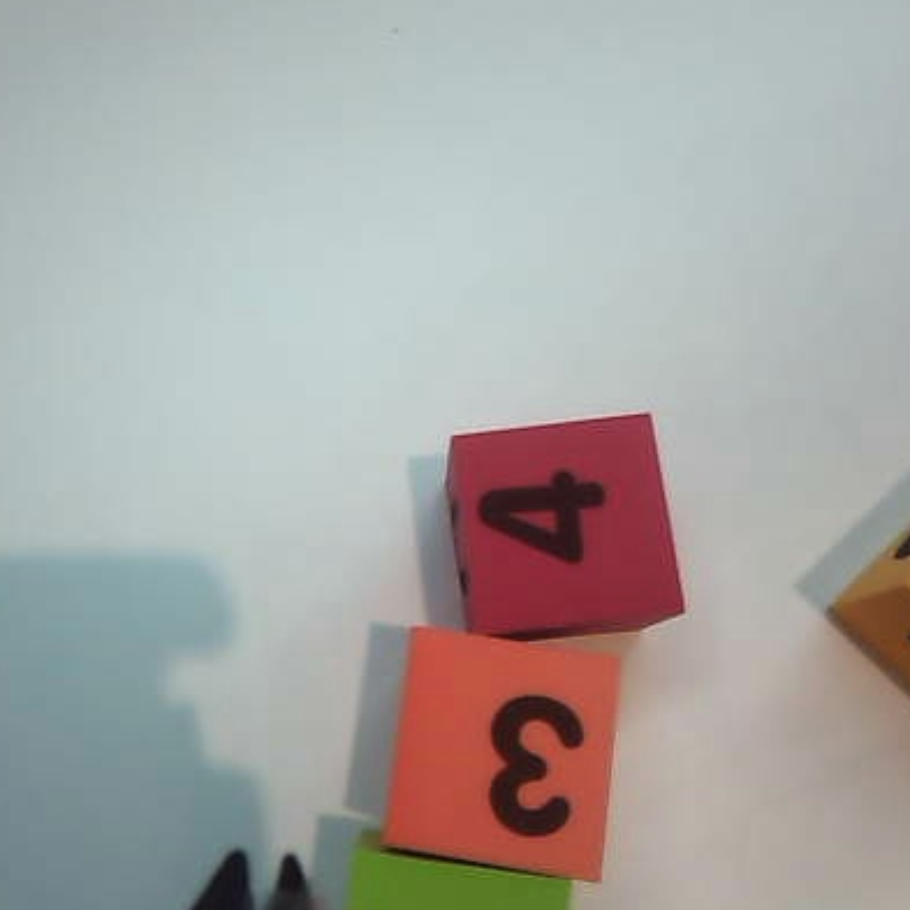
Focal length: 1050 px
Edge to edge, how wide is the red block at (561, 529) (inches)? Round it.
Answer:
2 inches
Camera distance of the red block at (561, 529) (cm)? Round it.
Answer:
26 centimeters
